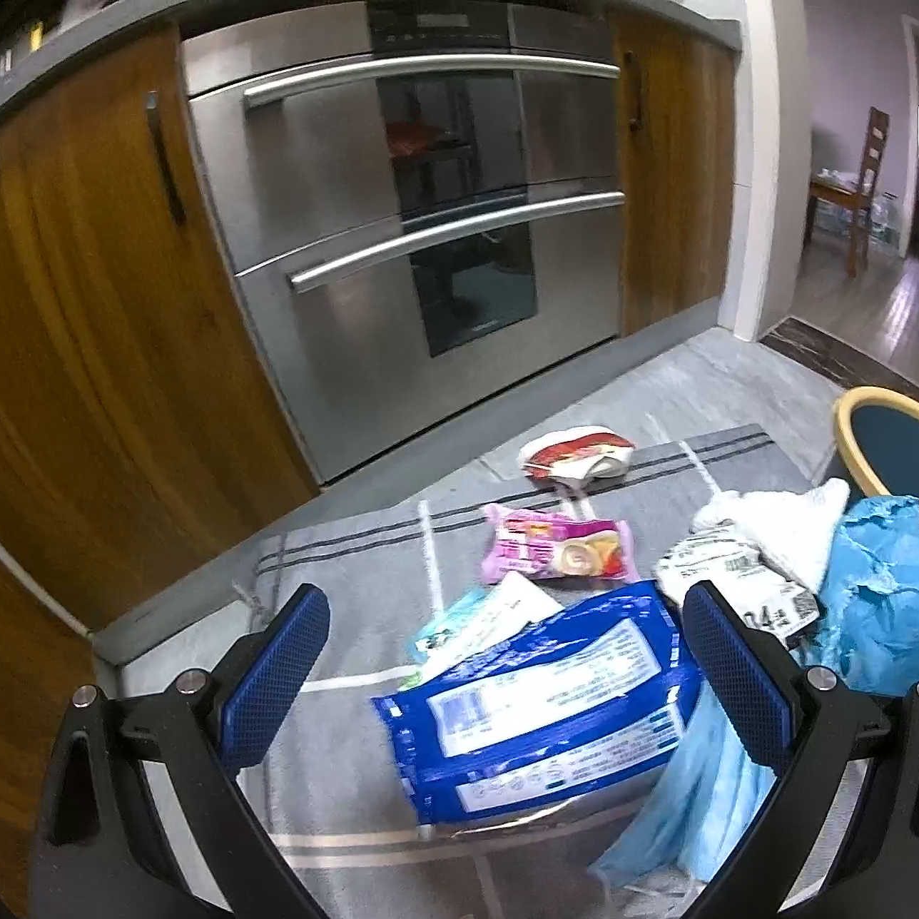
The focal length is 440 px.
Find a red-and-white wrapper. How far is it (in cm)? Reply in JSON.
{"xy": [576, 457], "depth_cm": 35.9}
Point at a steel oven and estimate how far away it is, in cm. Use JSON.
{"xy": [422, 215], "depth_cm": 45.3}
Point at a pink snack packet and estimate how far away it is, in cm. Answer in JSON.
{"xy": [558, 550], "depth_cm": 28.9}
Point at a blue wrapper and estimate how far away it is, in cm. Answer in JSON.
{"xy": [544, 707], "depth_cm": 19.2}
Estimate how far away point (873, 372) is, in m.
0.857
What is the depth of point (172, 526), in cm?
44.8
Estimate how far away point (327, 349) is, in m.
0.481
